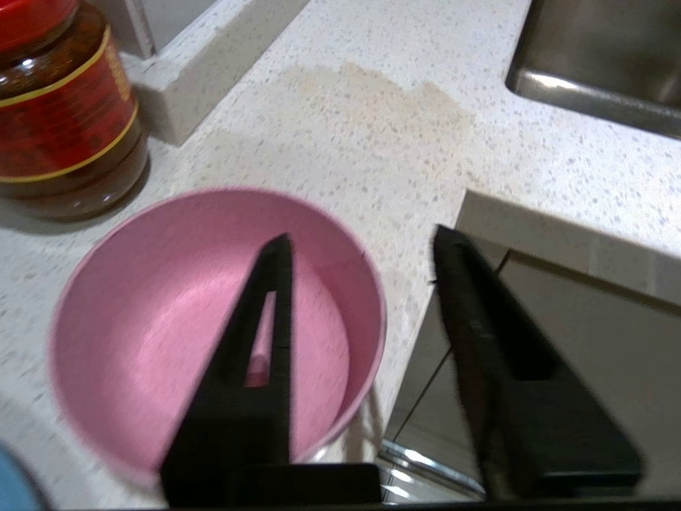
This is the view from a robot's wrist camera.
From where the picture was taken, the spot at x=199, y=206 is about 20.8 centimeters away.
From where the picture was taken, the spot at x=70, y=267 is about 23.0 centimeters away.
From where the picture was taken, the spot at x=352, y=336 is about 20.6 centimeters away.
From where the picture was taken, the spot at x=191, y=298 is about 21.9 centimeters away.
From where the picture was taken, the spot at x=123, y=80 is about 22.0 centimeters away.
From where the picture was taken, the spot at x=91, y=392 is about 17.4 centimeters away.
